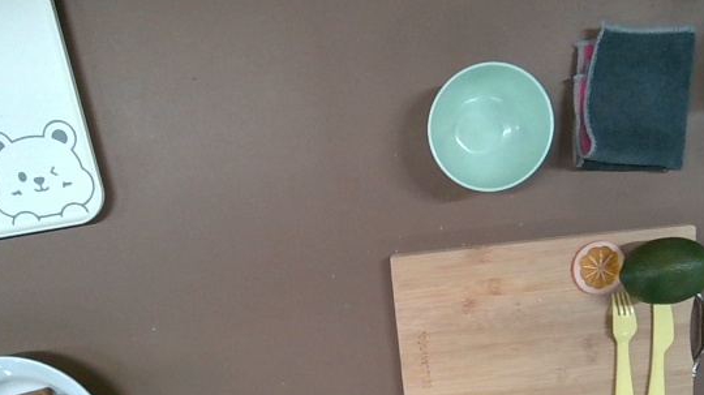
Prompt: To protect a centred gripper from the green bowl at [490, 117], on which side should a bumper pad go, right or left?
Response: right

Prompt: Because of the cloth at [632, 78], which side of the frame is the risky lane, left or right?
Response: right

